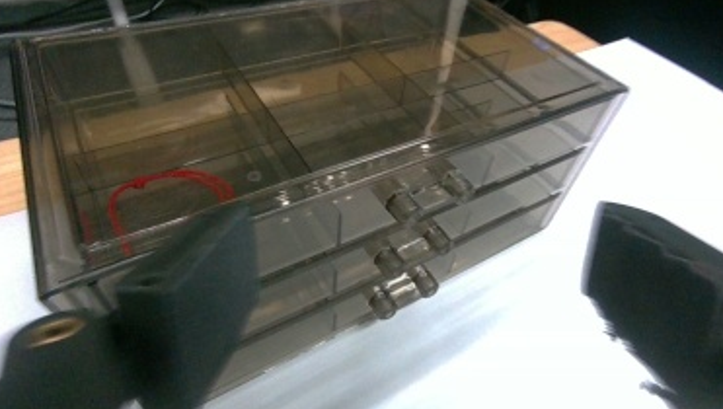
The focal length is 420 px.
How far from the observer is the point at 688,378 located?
64mm

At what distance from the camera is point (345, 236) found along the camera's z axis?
0.157m

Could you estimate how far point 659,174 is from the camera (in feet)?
1.027

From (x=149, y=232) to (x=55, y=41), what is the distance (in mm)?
123

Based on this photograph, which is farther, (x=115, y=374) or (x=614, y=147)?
(x=614, y=147)

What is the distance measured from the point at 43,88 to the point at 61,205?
64 millimetres

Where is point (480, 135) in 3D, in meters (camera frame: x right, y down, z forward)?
(0.046, -0.027, 0.161)

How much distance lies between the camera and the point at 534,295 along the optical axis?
0.233 meters

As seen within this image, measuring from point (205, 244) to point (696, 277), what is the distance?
0.081m

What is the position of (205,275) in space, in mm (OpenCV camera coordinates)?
(-27, 12, 74)

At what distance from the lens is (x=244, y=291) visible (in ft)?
0.298

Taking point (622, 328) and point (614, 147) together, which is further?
point (614, 147)

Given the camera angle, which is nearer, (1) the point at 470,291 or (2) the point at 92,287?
(2) the point at 92,287

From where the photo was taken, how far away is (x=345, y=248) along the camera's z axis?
162 millimetres

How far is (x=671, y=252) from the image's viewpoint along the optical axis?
6.9 centimetres

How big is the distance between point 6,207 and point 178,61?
0.528ft

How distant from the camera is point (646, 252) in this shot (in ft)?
0.240

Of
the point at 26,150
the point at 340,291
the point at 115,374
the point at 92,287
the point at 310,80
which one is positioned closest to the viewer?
the point at 115,374

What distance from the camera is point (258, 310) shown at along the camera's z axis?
0.524ft

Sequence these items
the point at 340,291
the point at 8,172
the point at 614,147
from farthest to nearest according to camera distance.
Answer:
the point at 614,147 → the point at 8,172 → the point at 340,291

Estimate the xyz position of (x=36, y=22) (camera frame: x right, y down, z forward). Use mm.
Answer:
(-1130, -634, 1530)

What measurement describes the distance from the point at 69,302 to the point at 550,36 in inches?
19.57
